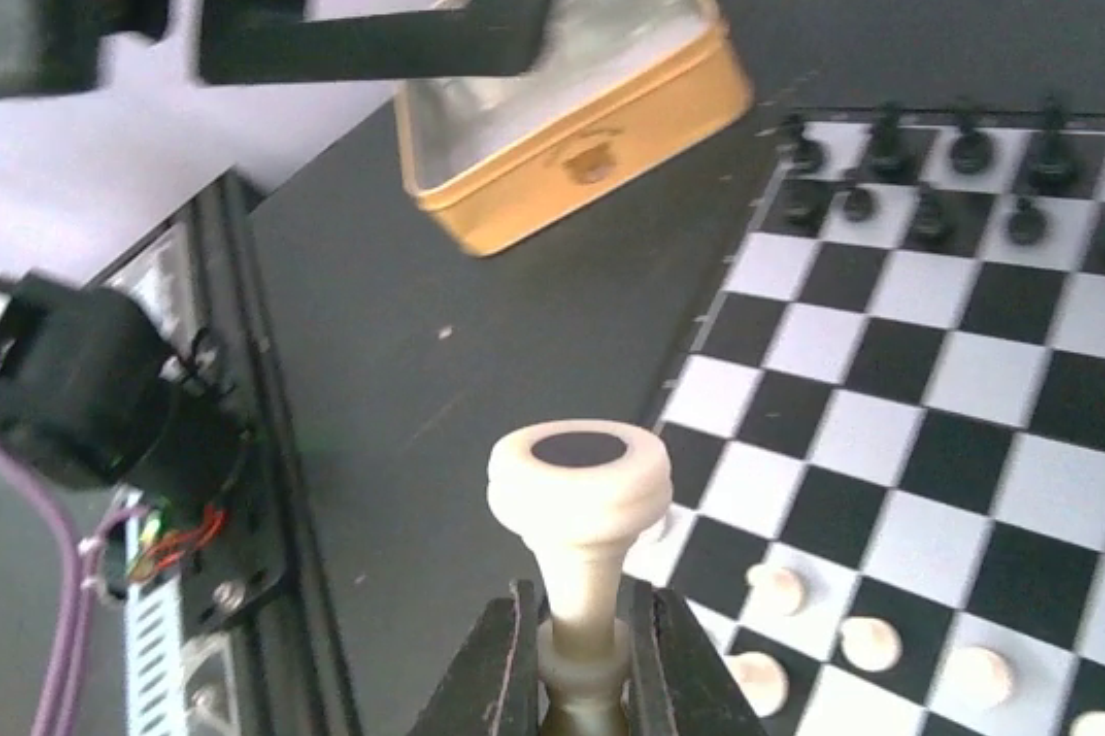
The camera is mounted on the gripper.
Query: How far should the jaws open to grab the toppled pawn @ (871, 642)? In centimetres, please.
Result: Around 1.7 centimetres.
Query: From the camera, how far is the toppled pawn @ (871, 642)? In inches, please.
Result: Around 9.7 inches.
